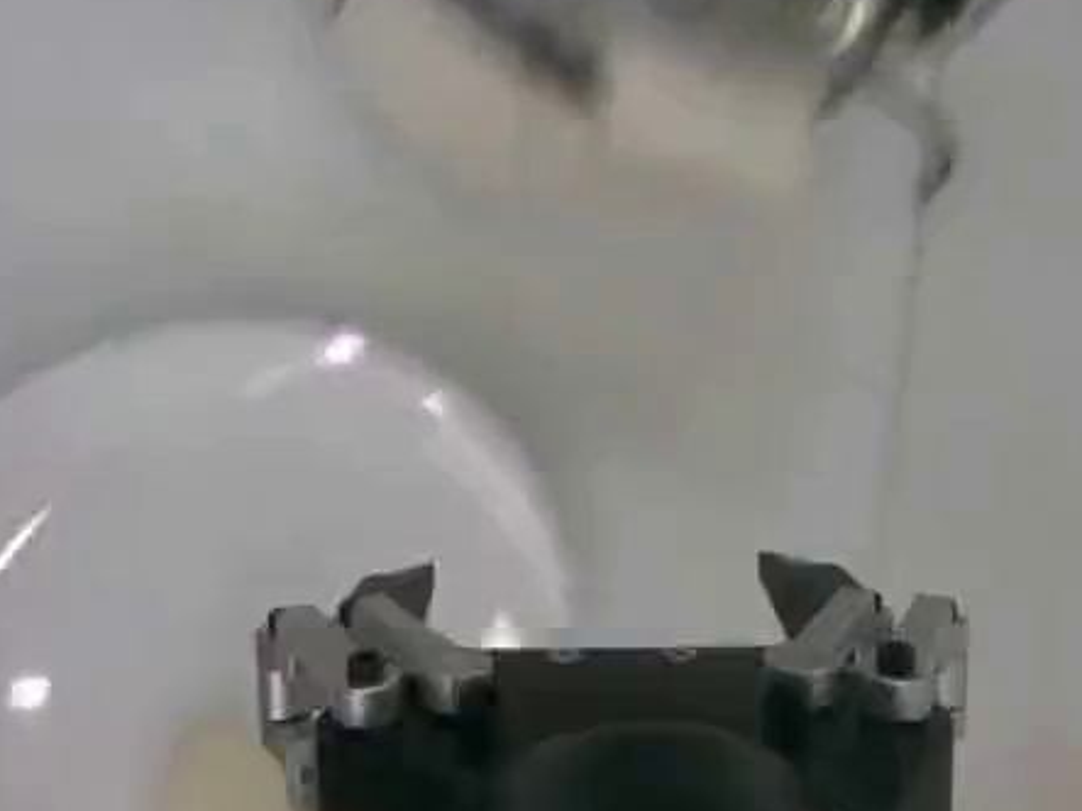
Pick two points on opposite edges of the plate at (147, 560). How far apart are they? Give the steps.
Real size ≈ 16.4 cm
Opposite edges: (44, 374), (207, 713)
Apparent size = √((207 − 44)² + (713 − 374)²) = 376 px
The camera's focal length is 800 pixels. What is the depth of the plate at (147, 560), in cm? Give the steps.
Distance = focal length × real size ÷ apparent size = 800 × 16.4 ÷ 376 = 34.9 cm
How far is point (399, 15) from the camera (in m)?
0.327
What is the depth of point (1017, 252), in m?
0.510
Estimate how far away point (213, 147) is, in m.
0.382
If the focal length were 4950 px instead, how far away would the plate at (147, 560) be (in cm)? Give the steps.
Distance = focal length × real size ÷ apparent size = 4950 × 16.4 ÷ 376 = 215.9 cm
